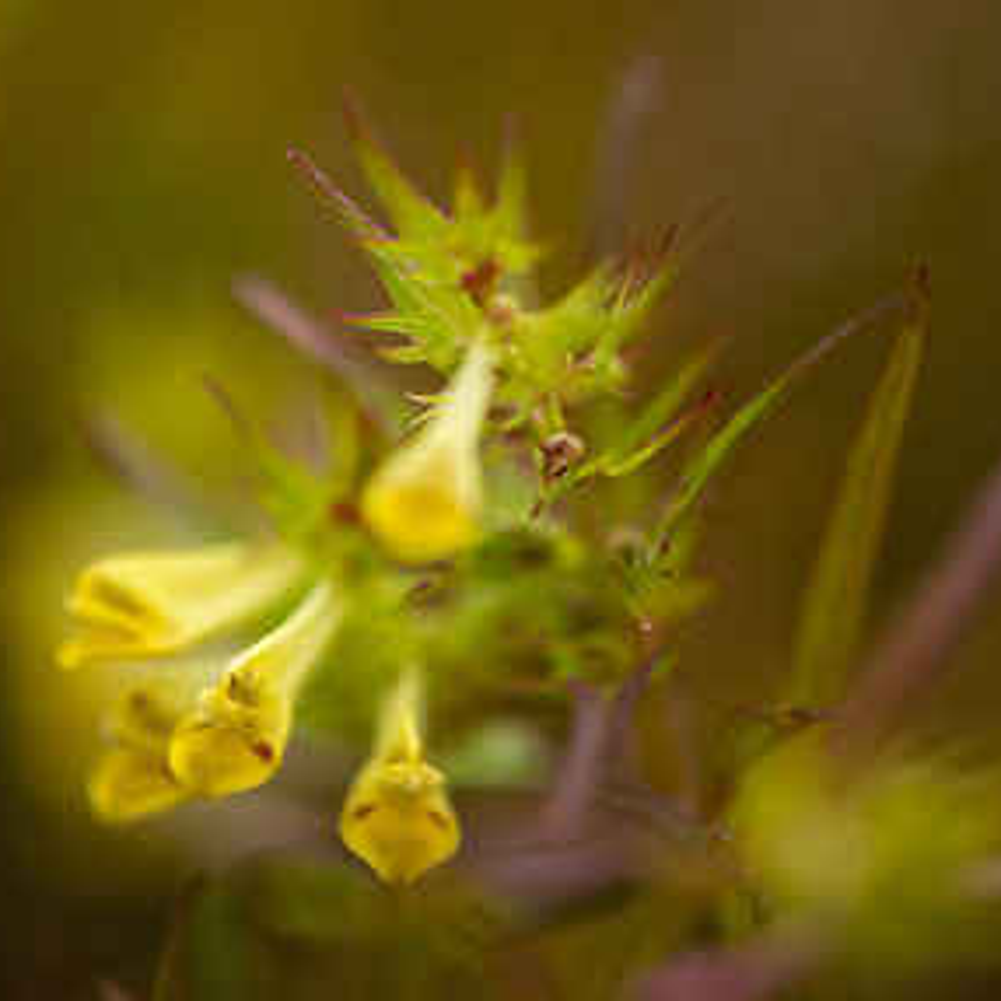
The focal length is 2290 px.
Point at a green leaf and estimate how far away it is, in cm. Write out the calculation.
Location: (855, 533)
Opposite edges: (806, 705), (922, 309)
Apparent size = √((922 - 806)² + (705 - 309)²) = 413 px
True size ≈ 2.3 cm
Distance from the camera = focal length · true size / apparent size = 2290 · 2.3 / 413 = 12.8 cm
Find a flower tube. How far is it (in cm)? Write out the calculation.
Location: (173, 600)
Opposite edges: (57, 652), (299, 561)
Apparent size = √((299 - 57)² + (652 - 561)²) = 259 px
True size ≈ 1.4 cm
Distance from the camera = focal length · true size / apparent size = 2290 · 1.4 / 259 = 12.4 cm
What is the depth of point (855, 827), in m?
0.15
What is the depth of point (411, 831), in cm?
11.8
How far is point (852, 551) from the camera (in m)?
0.13
